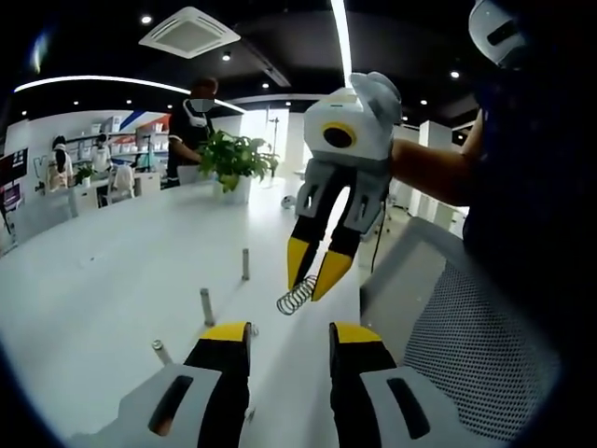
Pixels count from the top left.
range to point x=221, y=92 - 12.9 feet.
distance camera to point x=167, y=109 - 10.3 feet.
farther object (point x=446, y=123 | point x=346, y=224) - Point x=446, y=123.
point x=332, y=285 observed depth - 0.5 feet.
closer: point x=354, y=300 or point x=286, y=158 - Point x=354, y=300.
est. distance point x=446, y=123 to point x=167, y=109 - 22.5 feet.
